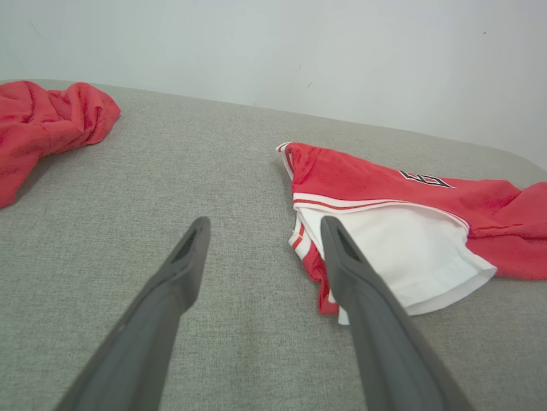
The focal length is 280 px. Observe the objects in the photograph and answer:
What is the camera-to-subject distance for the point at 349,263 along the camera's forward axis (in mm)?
83

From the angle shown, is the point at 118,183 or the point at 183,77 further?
the point at 183,77

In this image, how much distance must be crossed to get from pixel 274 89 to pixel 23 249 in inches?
22.90

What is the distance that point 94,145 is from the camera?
0.256 metres

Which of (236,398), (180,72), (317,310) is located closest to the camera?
(236,398)

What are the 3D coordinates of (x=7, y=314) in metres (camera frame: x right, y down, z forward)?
(-0.148, 0.061, 0.140)

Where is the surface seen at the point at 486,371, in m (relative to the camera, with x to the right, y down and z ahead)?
(0.144, 0.111, 0.180)

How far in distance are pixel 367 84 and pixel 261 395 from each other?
0.680 meters

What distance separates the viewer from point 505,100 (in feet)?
2.367

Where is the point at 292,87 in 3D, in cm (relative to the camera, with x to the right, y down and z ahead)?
(4.2, -26.8, 64.5)

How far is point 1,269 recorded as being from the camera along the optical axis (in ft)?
0.509

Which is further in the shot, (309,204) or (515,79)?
(515,79)

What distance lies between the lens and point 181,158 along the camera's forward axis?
265mm

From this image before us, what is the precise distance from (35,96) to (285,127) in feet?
0.931

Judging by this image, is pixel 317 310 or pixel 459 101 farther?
pixel 459 101

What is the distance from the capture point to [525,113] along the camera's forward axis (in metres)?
0.747

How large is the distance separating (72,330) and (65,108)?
0.228 metres

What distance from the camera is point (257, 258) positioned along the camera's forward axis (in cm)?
20.1

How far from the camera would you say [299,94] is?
25.84 inches

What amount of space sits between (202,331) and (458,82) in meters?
0.804

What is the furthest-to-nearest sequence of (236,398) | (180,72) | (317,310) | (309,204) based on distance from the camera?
(180,72) → (309,204) → (317,310) → (236,398)

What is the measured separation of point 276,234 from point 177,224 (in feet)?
0.250

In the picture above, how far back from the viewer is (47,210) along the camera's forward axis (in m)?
0.190
